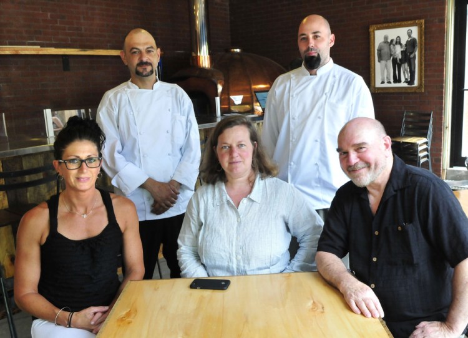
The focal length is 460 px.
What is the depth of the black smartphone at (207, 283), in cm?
154.7
